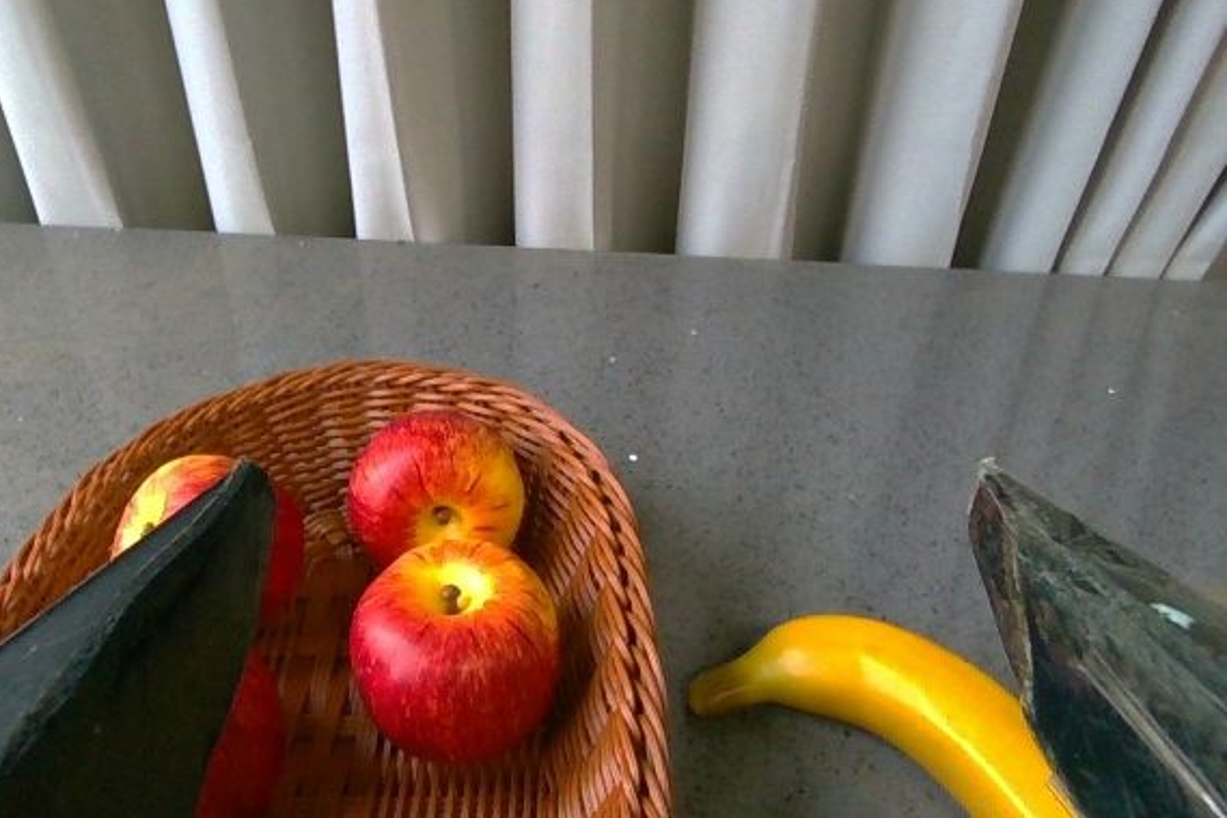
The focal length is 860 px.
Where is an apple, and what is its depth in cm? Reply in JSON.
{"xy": [453, 629], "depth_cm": 27.3}
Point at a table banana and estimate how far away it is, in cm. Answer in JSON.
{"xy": [865, 672], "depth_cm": 32.7}
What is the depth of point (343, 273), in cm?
66.5
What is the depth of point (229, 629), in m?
0.088
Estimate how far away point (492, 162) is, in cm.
70.4
